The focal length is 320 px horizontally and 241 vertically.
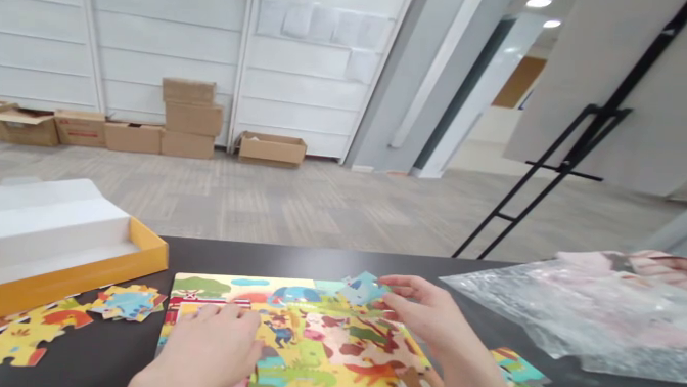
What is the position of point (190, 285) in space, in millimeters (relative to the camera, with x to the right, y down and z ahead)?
(-200, 161, 374)

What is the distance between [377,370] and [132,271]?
33.8 cm

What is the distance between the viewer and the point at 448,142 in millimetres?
3596

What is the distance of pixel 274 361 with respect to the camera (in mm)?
298

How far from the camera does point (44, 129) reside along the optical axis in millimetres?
2057

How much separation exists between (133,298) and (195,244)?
3.759 ft

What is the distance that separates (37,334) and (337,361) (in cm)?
32.8

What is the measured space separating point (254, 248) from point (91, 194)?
111.2 centimetres

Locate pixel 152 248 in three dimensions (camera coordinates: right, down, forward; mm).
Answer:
(-248, 92, 367)

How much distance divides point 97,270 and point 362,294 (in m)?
0.343

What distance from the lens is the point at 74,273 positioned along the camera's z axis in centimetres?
29.2

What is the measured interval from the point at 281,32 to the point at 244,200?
1.752 m

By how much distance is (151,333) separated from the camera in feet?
0.951

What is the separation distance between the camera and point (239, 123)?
2906mm

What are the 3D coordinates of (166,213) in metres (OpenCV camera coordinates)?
(-0.936, 0.125, 1.545)

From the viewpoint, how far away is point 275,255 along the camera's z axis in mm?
1565

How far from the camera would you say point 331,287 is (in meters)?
0.463

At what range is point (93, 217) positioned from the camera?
1.304 feet
